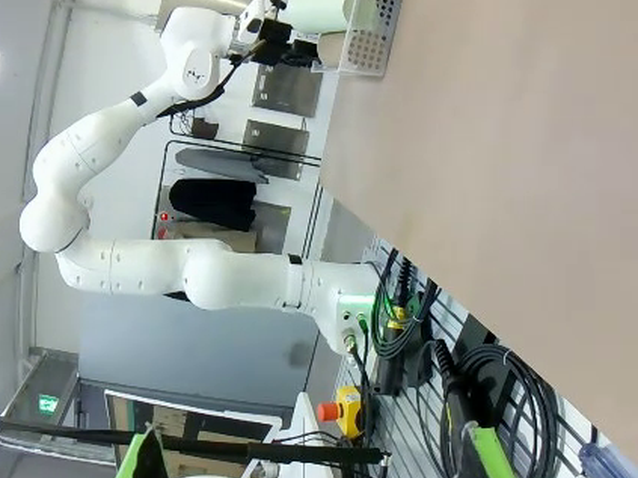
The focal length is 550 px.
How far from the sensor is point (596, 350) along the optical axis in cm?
29.6

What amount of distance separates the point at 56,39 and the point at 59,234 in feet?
11.33

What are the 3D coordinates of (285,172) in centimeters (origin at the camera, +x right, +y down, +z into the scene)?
(-26.0, -52.4, 429.1)

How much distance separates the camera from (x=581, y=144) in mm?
345

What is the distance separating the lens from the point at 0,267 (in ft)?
11.52

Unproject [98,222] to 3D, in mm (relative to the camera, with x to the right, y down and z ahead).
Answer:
(-1744, -151, 4111)

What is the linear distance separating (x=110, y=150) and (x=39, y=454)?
3118 millimetres

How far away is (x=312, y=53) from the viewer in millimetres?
1034

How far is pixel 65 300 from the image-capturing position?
415.4 centimetres

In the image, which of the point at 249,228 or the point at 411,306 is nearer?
the point at 411,306

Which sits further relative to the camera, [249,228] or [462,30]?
[249,228]

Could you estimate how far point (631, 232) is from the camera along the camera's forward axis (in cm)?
28.6

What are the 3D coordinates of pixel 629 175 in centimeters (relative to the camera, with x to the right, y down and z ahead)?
(18.7, -4.1, 29.3)

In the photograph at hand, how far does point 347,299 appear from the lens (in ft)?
3.38

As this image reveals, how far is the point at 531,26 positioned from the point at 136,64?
157.51 inches

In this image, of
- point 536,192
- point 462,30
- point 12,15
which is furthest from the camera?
point 12,15

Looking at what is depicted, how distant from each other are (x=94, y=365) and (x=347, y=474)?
3534 mm

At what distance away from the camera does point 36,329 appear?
414.8 cm

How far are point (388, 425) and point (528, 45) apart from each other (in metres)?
0.71

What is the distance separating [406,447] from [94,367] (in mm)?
3746

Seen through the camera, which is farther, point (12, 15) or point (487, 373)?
point (12, 15)

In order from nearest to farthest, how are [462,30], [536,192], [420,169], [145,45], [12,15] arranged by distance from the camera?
[536,192] < [462,30] < [420,169] < [12,15] < [145,45]

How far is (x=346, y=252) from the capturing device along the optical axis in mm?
3774
